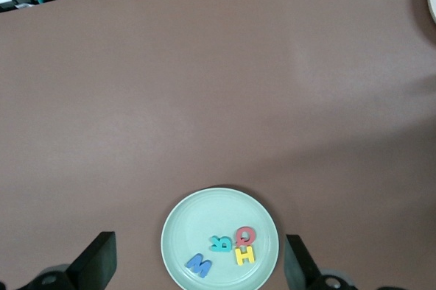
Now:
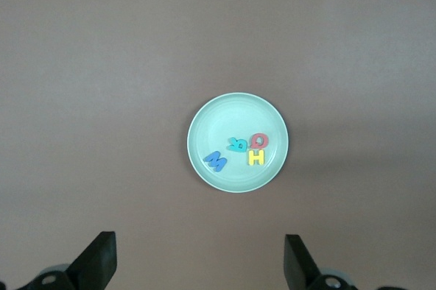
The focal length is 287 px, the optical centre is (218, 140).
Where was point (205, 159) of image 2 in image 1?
[186, 264]
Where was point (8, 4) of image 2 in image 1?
out of view
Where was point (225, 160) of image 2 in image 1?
[210, 262]
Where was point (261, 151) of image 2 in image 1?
[248, 247]
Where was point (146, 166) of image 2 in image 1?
[122, 278]
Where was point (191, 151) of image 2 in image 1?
[168, 258]
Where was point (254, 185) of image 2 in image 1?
[246, 289]
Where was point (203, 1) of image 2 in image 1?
[160, 91]
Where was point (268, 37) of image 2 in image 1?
[237, 117]
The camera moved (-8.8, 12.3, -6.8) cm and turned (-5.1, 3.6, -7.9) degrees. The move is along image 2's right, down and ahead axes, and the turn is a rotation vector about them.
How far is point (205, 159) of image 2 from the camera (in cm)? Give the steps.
Match in image 1: (186, 264)
Lens distortion: small
With the camera's turn undone = (186, 264) rotated by (5.1, -3.6, 7.9) degrees = (154, 229)
Parallax in y = 229 - 159 = 70 px
Pixels from centre = 229 - 140 = 89 px
Depth = (focal length × move down - pixels from centre × move ahead) / parallax = (287 × 12.3 - 89 × (-6.8)) / 70 = (3530.1 - (-605.2)) / 70 = 4135.3 / 70 = 59.1 cm
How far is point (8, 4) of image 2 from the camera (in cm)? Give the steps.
Match in image 1: out of view, so can't triangulate
Depth by eye ≈ 54.3 cm
